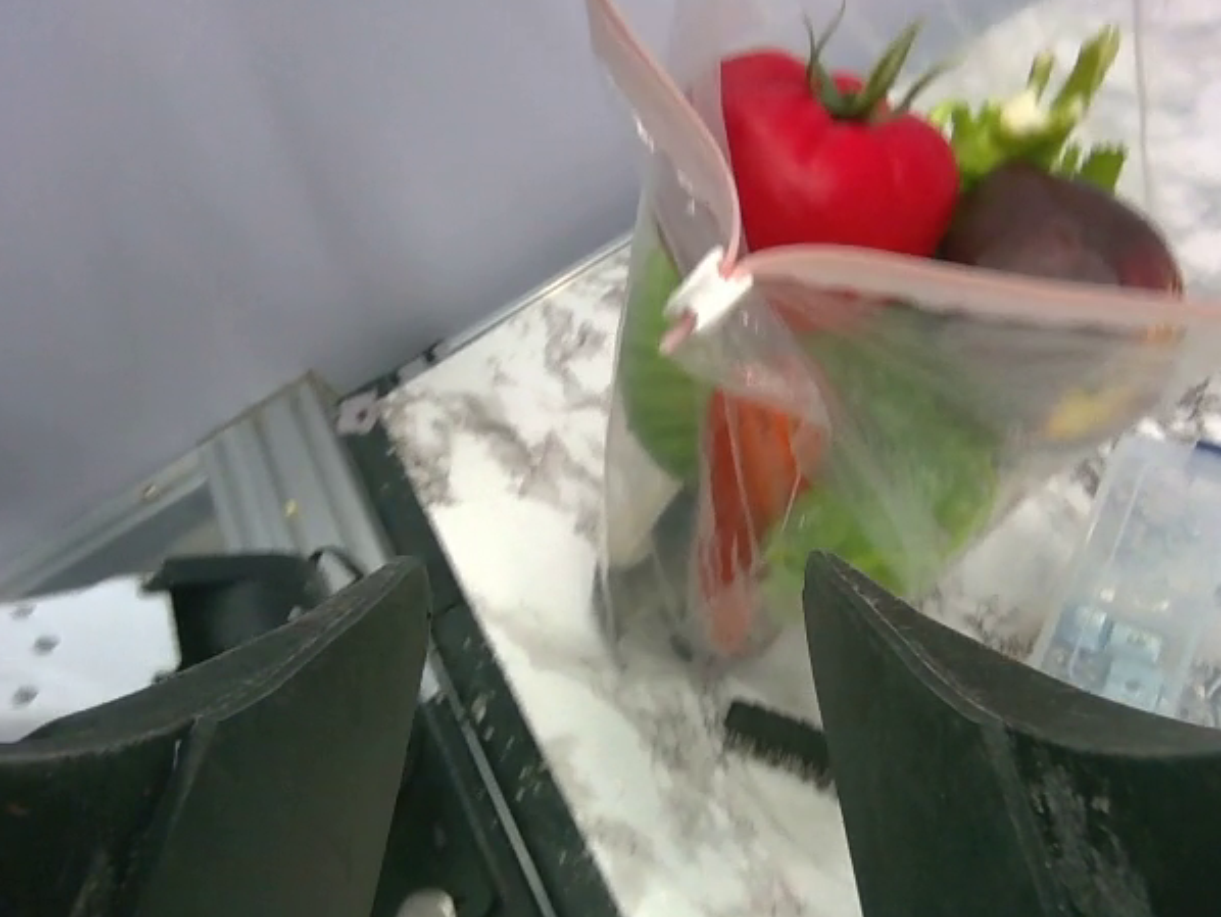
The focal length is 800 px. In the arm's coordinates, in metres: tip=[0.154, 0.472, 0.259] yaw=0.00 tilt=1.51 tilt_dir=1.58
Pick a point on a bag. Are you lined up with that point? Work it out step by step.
Bag: at (866, 399)
Spot straight below the gripper: (772, 845)
Offset right in the picture ≈ 0.055 m
Offset up in the picture ≈ 0.060 m
Picture right, in the arm's axes = (cos(yaw), sin(yaw)) = (cos(0.00), sin(0.00)) = (1.000, 0.000)
Picture up, in the arm's axes = (-sin(yaw), cos(yaw)) = (0.000, 1.000)
Move = offset right * picture right + offset up * picture up = 0.055 * (1.000, 0.000) + 0.060 * (0.000, 1.000) = (0.055, 0.060) m
Goal = tip + move = (0.154, 0.472) + (0.055, 0.060) = (0.209, 0.532) m
Distance to move = sqrt(0.055^2 + 0.060^2) = 0.081 m
Lined up (within 0.02 m)? 0.081 >= 0.02, so no
